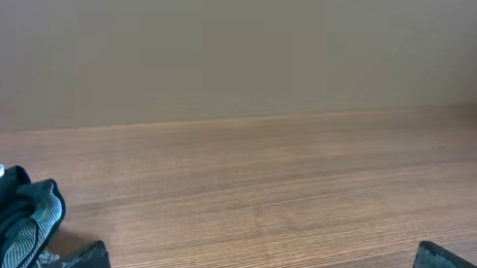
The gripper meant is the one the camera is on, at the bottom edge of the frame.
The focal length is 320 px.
Input: Tell me the distance between the camera and the black garment near x=4, y=202. (Unit: centimeters)
Output: 25.5 cm.
Input: how much to nudge the hand left or right for the black garment near x=4, y=202
(Unit: centimeters)
Output: Left: 21.3 cm.
